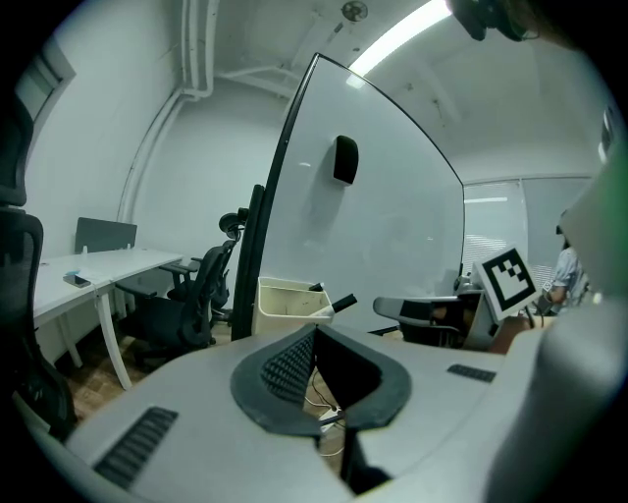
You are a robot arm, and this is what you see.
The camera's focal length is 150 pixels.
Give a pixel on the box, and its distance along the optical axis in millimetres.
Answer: (286, 305), 241 mm
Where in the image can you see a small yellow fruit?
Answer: no small yellow fruit in this image
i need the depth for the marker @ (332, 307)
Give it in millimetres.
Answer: 222 mm
